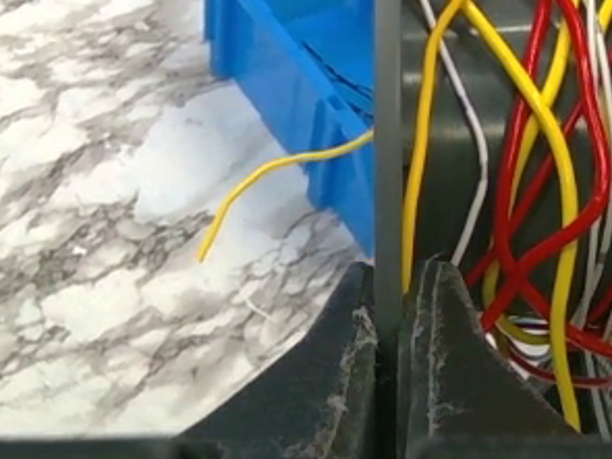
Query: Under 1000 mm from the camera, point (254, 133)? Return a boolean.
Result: True
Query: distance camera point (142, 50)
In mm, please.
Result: 704 mm.
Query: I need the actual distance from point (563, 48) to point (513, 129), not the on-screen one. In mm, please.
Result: 18 mm.
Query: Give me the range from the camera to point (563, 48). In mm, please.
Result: 160 mm.
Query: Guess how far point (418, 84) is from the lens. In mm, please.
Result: 164 mm.
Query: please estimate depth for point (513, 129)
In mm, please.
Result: 161 mm.
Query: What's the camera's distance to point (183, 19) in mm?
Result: 727 mm.
